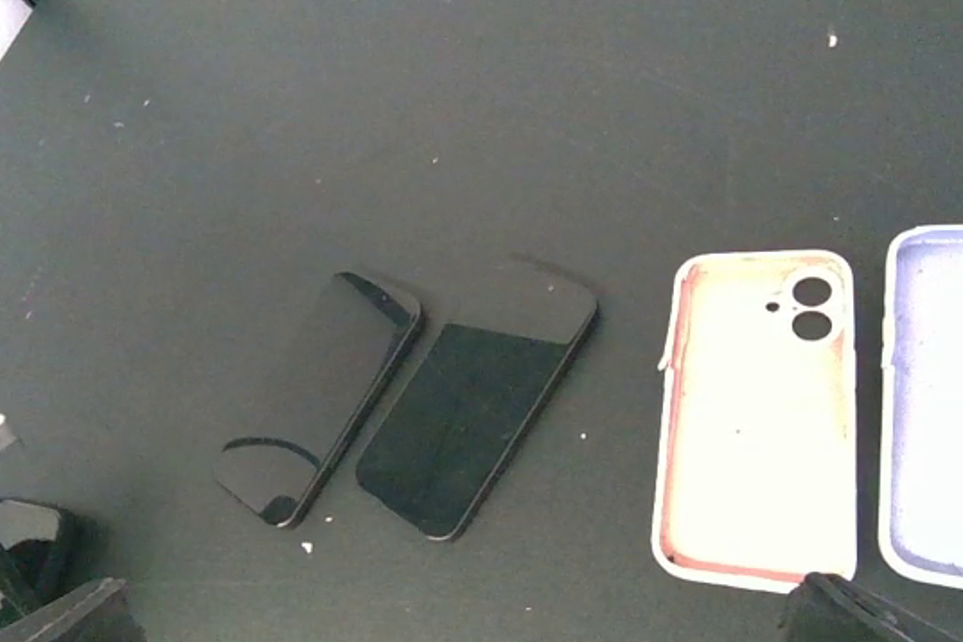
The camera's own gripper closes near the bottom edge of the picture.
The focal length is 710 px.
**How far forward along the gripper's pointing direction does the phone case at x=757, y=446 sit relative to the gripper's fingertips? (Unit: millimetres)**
186 millimetres.

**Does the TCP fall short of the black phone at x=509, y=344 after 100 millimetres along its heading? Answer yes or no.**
Yes.

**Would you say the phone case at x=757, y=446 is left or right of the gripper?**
Right.

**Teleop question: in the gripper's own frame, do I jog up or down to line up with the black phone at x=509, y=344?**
Down.

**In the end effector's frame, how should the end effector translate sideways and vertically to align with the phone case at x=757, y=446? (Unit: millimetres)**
128 millimetres to the right; 89 millimetres down.

